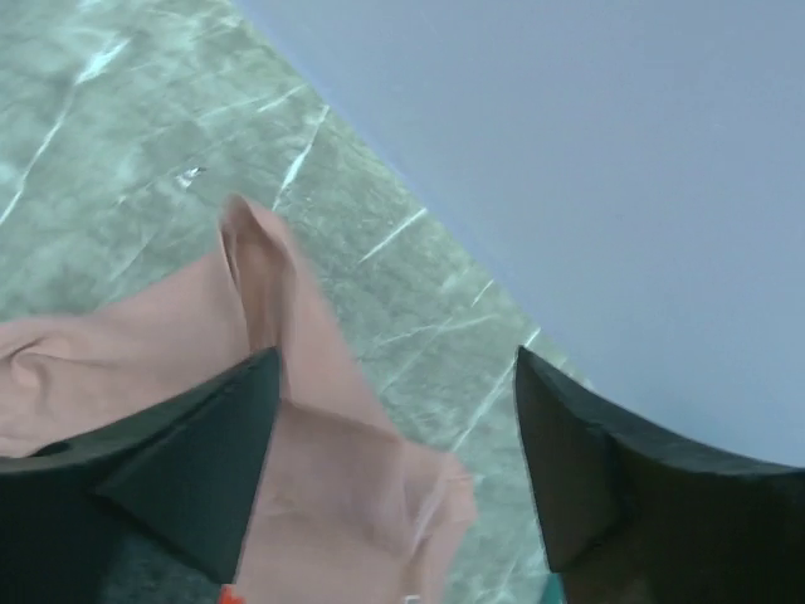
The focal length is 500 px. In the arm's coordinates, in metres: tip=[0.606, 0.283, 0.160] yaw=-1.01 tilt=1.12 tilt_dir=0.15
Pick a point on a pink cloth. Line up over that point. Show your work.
Pink cloth: at (361, 516)
Going straight down, the gripper lands at: (237, 354)
Error right in the picture ≈ 0.081 m
Error up in the picture ≈ -0.099 m
Picture right, in the arm's axes = (cos(yaw), sin(yaw)) = (cos(-1.01), sin(-1.01)) = (0.532, -0.847)
Picture up, in the arm's axes = (-sin(yaw), cos(yaw)) = (0.847, 0.532)
Move = error right × picture right + error up × picture up = 0.081 × (0.532, -0.847) + (-0.099) × (0.847, 0.532) = (-0.041, -0.121) m
New position = tip + move = (0.606, 0.283) + (-0.041, -0.121) = (0.565, 0.162) m
Length of the move = √((-0.041)² + (-0.121)²) = 0.128 m
Lined up before the move (within 0.02 m)? 0.128 ≥ 0.02, so no
